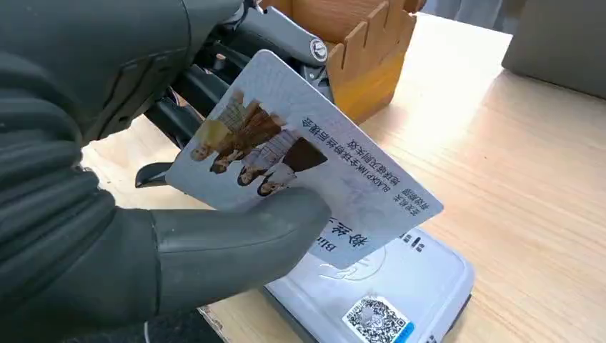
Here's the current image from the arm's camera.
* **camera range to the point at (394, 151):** 0.26 m
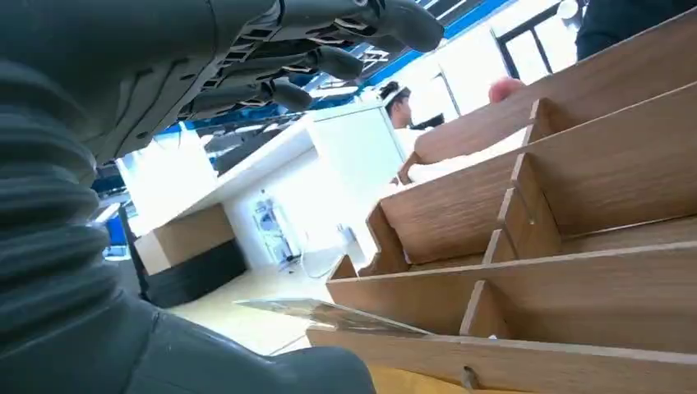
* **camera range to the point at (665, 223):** 0.15 m
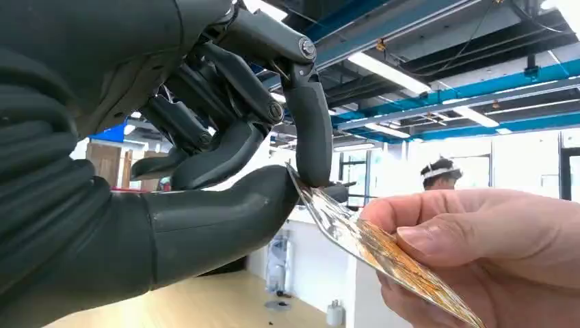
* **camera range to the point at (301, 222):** 0.78 m
